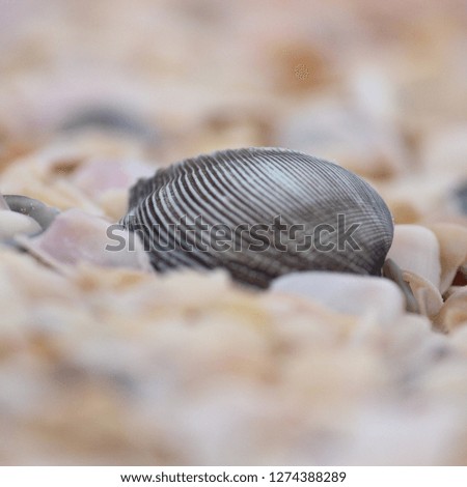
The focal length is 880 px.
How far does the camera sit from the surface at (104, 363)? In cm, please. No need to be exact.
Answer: 7 cm
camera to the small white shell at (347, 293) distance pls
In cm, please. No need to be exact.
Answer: 8 cm
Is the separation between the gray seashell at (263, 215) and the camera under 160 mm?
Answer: yes
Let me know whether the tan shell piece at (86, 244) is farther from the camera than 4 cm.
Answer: yes
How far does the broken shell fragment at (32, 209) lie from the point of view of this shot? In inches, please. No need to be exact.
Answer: 4 in
